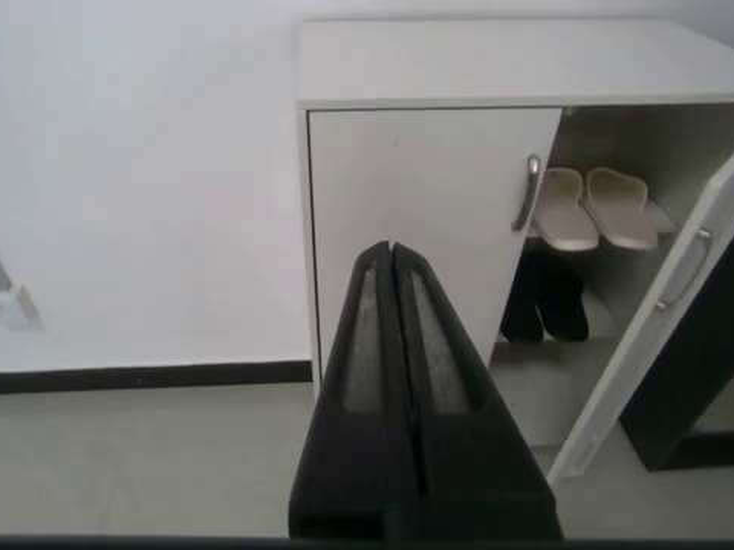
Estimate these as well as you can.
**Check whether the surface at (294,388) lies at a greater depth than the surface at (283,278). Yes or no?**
yes

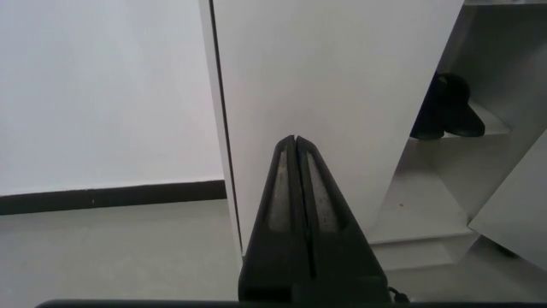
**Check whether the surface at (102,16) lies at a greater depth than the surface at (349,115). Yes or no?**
yes

